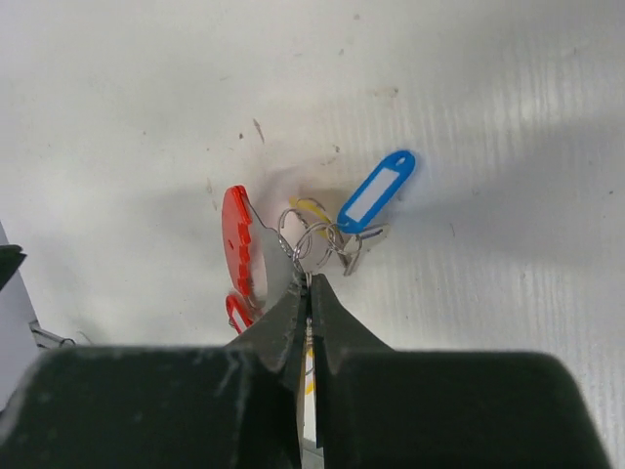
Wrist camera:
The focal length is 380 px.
- distance between the surface at (509, 254) and the surface at (289, 22): 16.0 cm
- the surface at (504, 95) camera range: 15.2 cm
- the surface at (250, 66) depth: 22.3 cm
- distance from camera to the surface at (256, 98): 22.8 cm
- the surface at (289, 22) depth value: 20.0 cm
- closest between the surface at (82, 446) and the surface at (509, 254): The surface at (82, 446)
